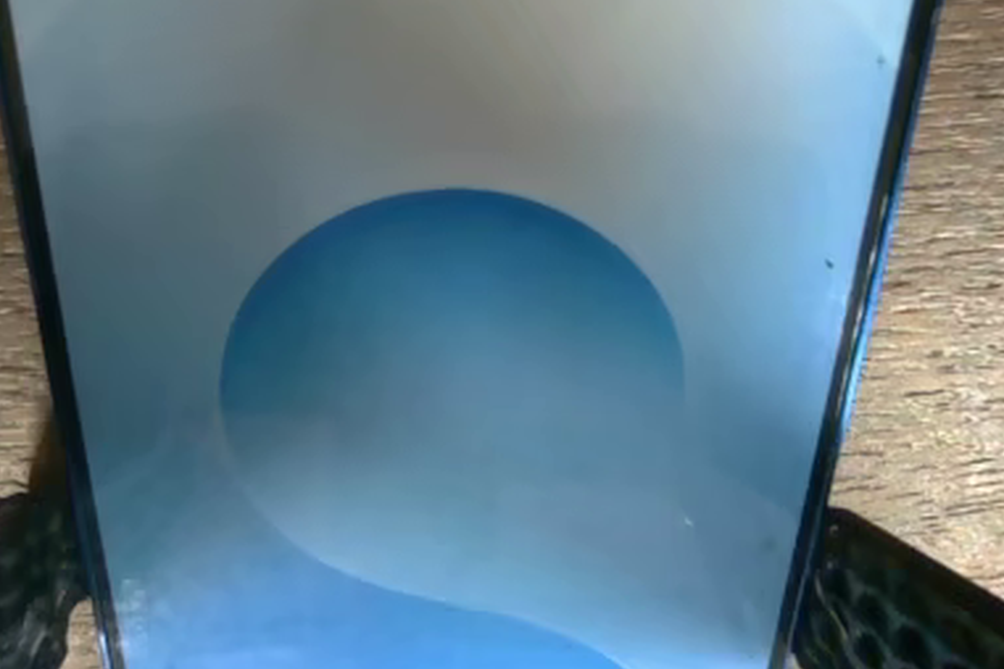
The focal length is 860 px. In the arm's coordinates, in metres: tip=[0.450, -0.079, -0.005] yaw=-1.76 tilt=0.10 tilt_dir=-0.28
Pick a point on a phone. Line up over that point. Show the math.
Phone: at (459, 88)
Spot straight below the gripper: (438, 546)
Offset right in the picture ≈ 0.001 m
Offset up in the picture ≈ 0.053 m
Picture right, in the arm's axes = (cos(yaw), sin(yaw)) = (cos(-1.76), sin(-1.76)) = (-0.188, -0.982)
Picture up, in the arm's axes = (-sin(yaw), cos(yaw)) = (0.982, -0.188)
Move = offset right * picture right + offset up * picture up = 0.001 * (-0.188, -0.982) + 0.053 * (0.982, -0.188) = (0.052, -0.011) m
New position = tip + move = (0.450, -0.079) + (0.052, -0.011) = (0.502, -0.090) m
Length of the move = sqrt(0.052^2 + (-0.011)^2) = 0.053 m
Lined up before moving (within 0.02 m)? 0.053 >= 0.02, so no
